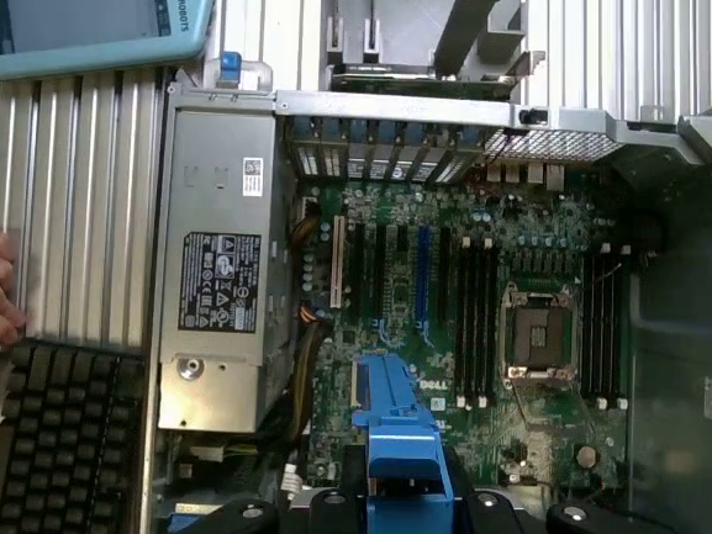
Depth of the teach pendant seen at <91, 14> from the viewer in millimeters? No need to be exact. Format: JSON
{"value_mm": 466}
Depth order question: does the motherboard seen at <460, 292> come after the surface at <426, 485> going away from the camera? Format: JSON
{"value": true}
How far into the scene is the surface at <668, 280>, counting from the camera in millimeters? No need to be exact. Format: JSON
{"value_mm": 422}
depth from camera for the keyboard seen at <53, 454>
Report lengths in millimeters. No need to be exact. Format: JSON
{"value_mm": 439}
What distance separates the surface at <121, 237> from the camera in millimeters? No need to be exact. Format: JSON
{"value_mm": 484}
What's the depth of the surface at <14, 163> in this frame in millimeters? No need to be exact. Format: JSON
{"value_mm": 489}
